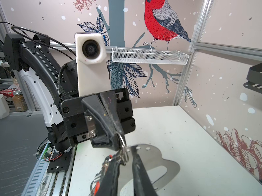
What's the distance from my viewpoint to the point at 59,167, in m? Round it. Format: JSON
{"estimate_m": 0.41}
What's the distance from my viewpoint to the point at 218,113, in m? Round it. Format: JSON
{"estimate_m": 0.64}
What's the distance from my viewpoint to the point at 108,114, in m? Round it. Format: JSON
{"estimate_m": 0.11}
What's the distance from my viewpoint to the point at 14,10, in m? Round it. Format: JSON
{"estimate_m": 0.47}
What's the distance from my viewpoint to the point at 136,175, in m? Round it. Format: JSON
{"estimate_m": 0.07}
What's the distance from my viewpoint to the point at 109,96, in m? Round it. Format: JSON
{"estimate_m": 0.14}
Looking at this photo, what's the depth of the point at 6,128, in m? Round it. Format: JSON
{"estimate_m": 0.53}
